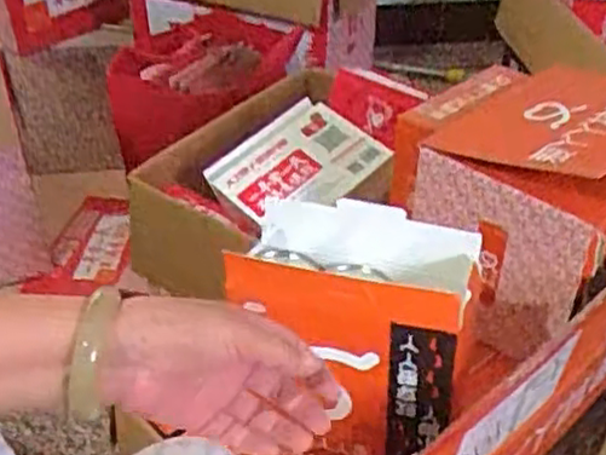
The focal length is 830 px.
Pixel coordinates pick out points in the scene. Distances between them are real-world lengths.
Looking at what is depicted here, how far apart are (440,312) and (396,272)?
0.089 meters

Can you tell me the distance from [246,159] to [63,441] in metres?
0.496

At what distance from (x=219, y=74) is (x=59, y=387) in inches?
49.65

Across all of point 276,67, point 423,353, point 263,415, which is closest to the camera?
point 263,415

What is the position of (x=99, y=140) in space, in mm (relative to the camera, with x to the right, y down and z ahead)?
(-388, -162, 1653)

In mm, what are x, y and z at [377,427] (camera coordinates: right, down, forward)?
(67, 179, 728)

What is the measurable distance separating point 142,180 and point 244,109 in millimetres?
250

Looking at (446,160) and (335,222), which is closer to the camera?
(335,222)

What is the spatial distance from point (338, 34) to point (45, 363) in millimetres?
1605

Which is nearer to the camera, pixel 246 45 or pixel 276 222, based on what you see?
pixel 276 222

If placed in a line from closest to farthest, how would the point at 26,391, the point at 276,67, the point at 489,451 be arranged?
the point at 26,391 → the point at 489,451 → the point at 276,67

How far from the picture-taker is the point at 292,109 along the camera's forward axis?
122.0 cm

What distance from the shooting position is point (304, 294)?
658 millimetres

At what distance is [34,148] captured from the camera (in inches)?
66.22

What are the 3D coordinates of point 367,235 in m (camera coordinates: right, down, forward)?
(0.054, 0.007, 0.696)

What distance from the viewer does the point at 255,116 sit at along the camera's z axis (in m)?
1.306

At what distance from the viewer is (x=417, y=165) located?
871 mm

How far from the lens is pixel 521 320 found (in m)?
0.856

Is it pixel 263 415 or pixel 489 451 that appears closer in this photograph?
pixel 263 415

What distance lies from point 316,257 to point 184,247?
0.531m

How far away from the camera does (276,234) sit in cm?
71.4

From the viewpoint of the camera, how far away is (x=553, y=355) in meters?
0.717

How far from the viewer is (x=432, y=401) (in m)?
0.684
